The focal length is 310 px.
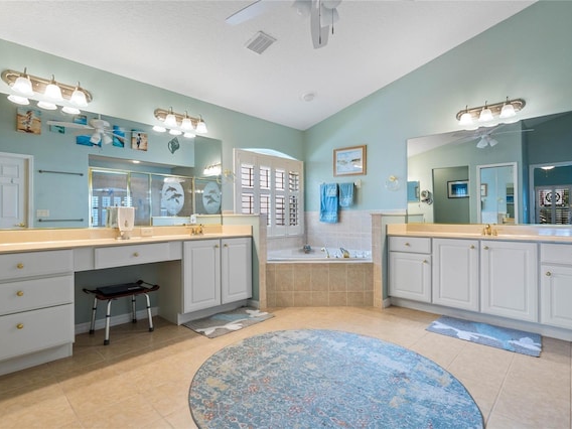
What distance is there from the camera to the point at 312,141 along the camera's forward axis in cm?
534

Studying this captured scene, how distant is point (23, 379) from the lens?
2.01 m

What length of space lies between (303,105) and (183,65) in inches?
74.4

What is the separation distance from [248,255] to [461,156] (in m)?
2.72

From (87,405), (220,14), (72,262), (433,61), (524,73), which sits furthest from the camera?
(433,61)

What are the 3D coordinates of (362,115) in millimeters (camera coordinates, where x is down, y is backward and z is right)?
(-1485, -4696, 1136)

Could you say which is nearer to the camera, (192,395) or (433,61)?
(192,395)

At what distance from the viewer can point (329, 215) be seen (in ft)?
16.4

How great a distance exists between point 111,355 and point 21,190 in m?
1.49

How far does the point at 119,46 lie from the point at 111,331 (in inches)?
102

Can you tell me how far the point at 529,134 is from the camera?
3.23m

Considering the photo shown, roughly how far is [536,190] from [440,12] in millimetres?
1999

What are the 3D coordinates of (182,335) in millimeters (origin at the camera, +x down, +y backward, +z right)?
(1078, -2756, -919)

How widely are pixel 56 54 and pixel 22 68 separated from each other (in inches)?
12.0

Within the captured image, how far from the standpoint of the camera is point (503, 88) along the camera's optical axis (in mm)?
3415

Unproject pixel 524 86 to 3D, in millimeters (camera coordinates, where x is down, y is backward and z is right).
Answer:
(-1331, -3279, 2467)

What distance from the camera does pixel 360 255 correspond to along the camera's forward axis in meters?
4.35

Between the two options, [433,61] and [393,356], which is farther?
[433,61]

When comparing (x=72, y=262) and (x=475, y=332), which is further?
(x=475, y=332)

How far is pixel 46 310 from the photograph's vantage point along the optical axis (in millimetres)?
2144

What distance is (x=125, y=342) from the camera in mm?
2606

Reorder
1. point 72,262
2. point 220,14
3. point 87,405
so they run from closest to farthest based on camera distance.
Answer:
1. point 87,405
2. point 72,262
3. point 220,14

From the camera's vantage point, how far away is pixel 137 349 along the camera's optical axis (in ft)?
8.12
